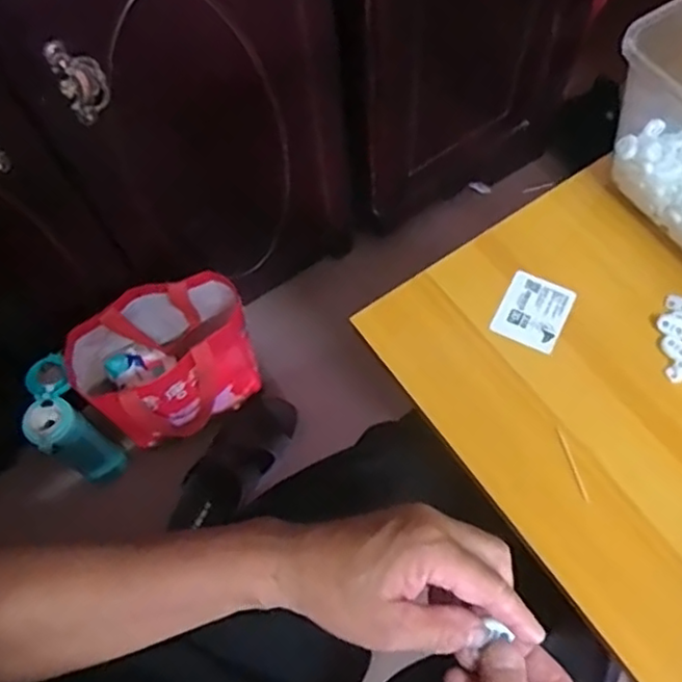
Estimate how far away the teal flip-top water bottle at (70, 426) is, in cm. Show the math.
Edges: (30, 367), (105, 480)
Physical span ≈ 18.5 cm
Span in the image = √((105 - 30)² + (480 - 367)²) = 136 px
Focal length ≈ 670 px
Depth = focal length × physical span / span in the image = 670 × 18.5 / 136 = 91.1 cm
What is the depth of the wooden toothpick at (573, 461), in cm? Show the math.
Edges: (558, 428), (587, 502)
Physical span ≈ 5.6 cm
Span in the image = √((587 - 558)² + (502 - 428)²) = 79 px
Depth = focal length × physical span / span in the image = 670 × 5.6 / 79 = 47.5 cm
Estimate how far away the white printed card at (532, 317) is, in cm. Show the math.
Edges: (547, 280), (519, 343)
Physical span ≈ 5.4 cm
Span in the image = √((547 - 519)² + (343 - 280)²) = 69 px
Depth = focal length × physical span / span in the image = 670 × 5.4 / 69 = 52.4 cm
